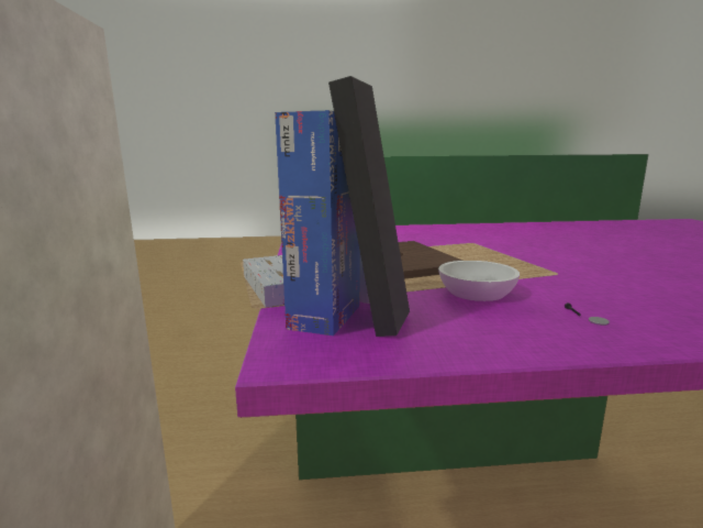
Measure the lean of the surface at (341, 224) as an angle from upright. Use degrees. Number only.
0
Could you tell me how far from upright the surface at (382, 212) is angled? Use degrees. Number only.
11
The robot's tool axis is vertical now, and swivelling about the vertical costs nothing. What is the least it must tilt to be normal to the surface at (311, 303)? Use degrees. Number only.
90
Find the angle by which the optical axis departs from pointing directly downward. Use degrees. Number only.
75
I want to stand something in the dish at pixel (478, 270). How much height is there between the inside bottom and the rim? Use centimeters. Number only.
2.2
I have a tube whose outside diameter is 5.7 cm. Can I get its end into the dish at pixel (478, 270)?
Yes
